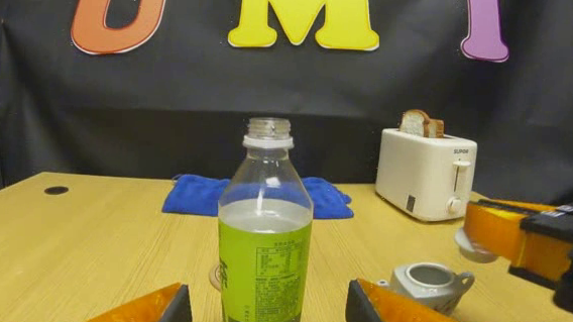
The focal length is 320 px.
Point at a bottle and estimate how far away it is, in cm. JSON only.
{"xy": [264, 203], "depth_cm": 17.2}
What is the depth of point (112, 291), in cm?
27.7
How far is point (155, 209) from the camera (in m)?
0.53
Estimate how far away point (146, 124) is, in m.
0.69
